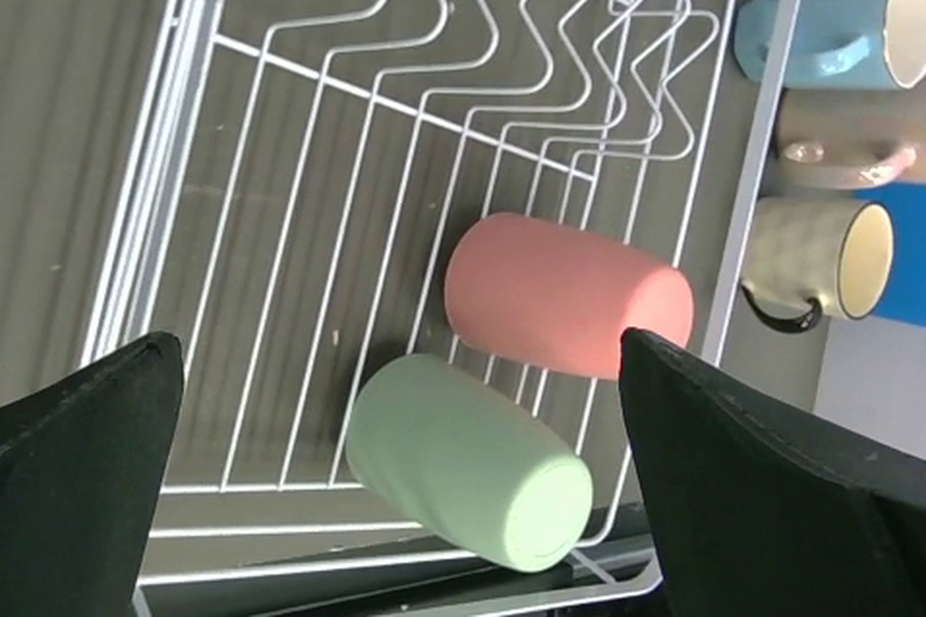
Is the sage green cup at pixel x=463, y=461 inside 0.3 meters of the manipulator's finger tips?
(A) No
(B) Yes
B
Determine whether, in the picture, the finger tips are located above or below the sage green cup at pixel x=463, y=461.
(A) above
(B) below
A
